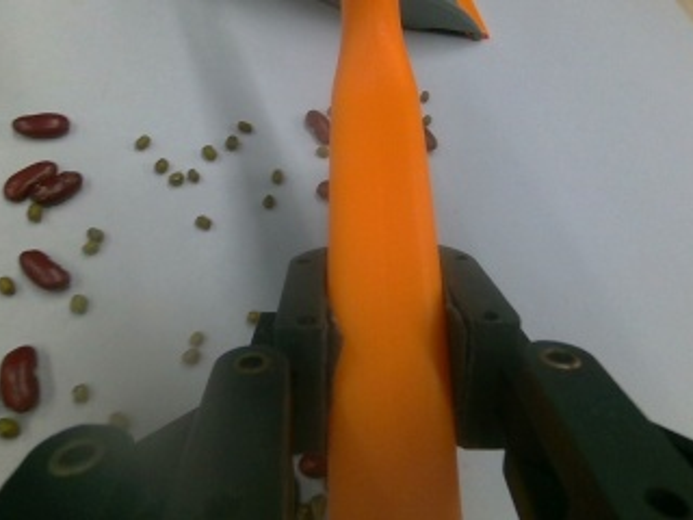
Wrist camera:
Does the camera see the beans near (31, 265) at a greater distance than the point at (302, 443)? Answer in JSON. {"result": true}
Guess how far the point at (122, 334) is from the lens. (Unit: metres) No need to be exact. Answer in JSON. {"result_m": 0.13}
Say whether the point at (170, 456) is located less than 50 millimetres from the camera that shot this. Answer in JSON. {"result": false}
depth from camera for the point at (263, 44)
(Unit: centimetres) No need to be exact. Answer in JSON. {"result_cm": 20}
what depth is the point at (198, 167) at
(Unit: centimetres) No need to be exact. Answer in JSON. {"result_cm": 16}
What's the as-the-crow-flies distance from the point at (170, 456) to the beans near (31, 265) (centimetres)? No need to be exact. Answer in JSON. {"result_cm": 10}
